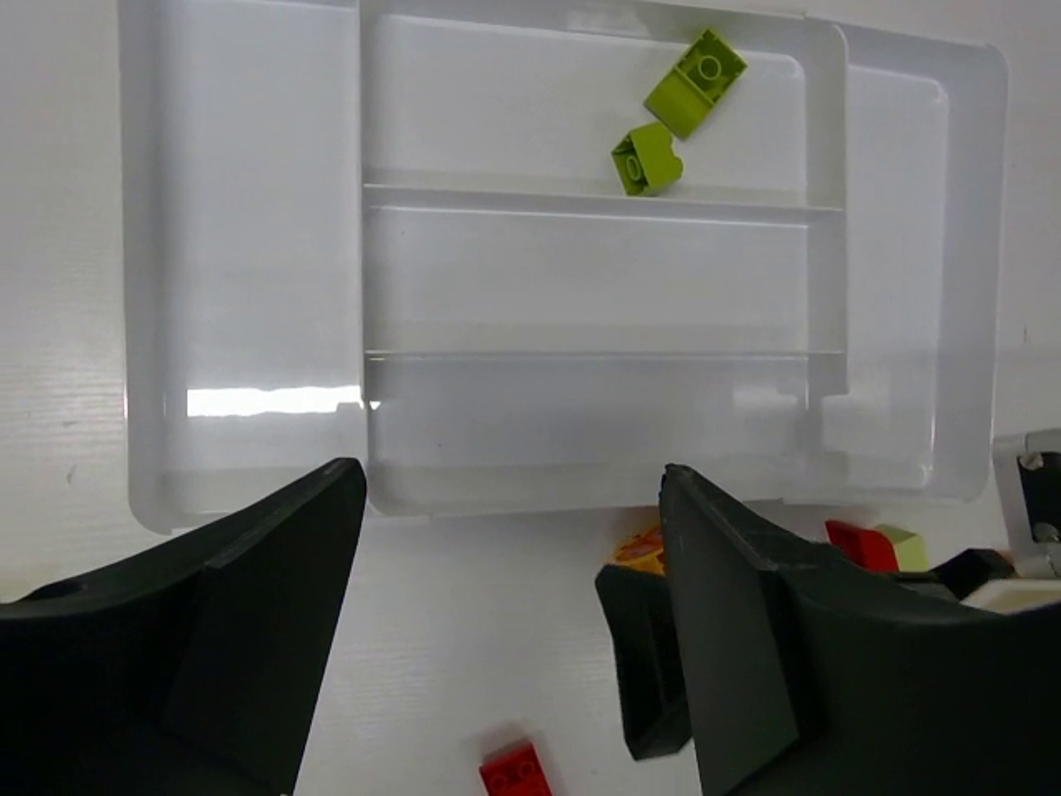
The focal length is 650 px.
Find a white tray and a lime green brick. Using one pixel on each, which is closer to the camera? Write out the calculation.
White tray: at (775, 324), depth ≈ 38.9 cm
Lime green brick: at (693, 87), depth ≈ 35.2 cm
Depths: 35.2 < 38.9
Answer: lime green brick
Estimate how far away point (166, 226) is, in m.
0.324
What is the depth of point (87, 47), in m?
0.315
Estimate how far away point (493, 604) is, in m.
0.362
